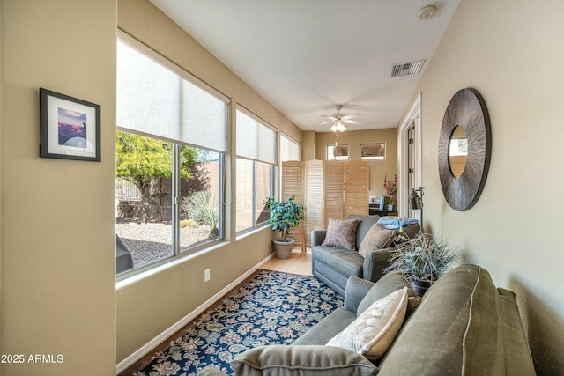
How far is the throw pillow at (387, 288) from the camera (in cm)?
143.0
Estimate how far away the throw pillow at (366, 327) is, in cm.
98.6
